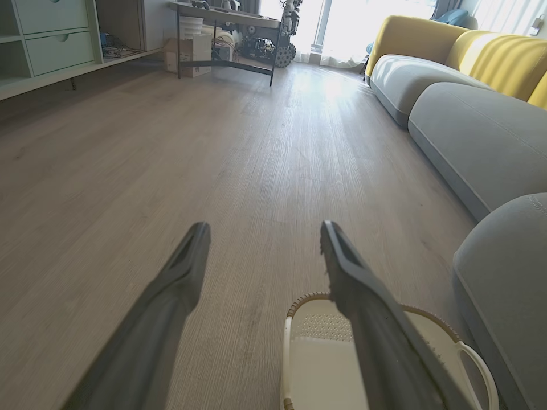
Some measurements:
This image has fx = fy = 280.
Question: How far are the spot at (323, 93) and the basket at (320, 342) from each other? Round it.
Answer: Estimated: 233 centimeters.

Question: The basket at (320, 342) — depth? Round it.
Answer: 51 centimeters or so.

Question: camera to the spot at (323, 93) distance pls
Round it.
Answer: About 244 centimeters from the camera.

